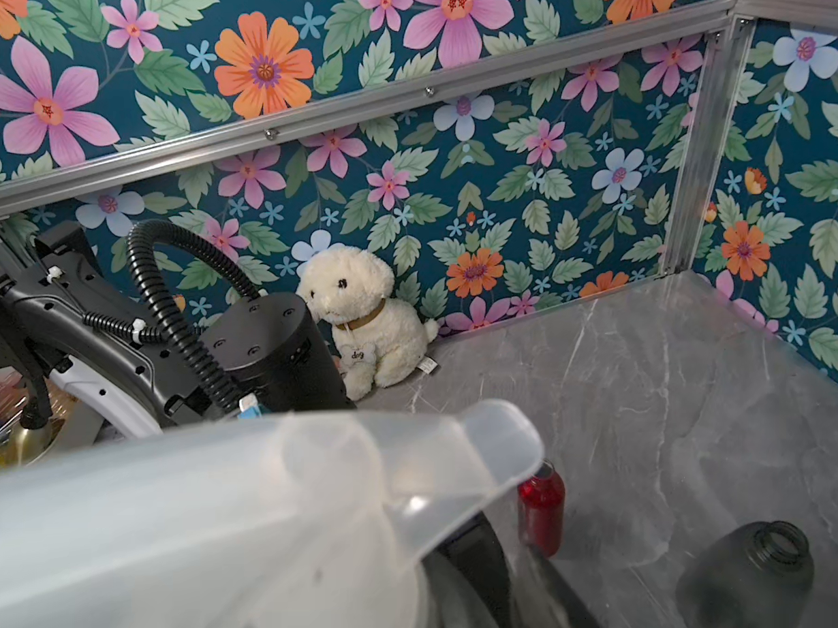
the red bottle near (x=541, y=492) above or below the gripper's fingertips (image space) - above
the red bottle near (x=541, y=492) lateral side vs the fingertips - right
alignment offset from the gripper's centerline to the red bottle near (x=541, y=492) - right 16.4 cm and down 26.8 cm
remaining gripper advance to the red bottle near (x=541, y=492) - 27.4 cm
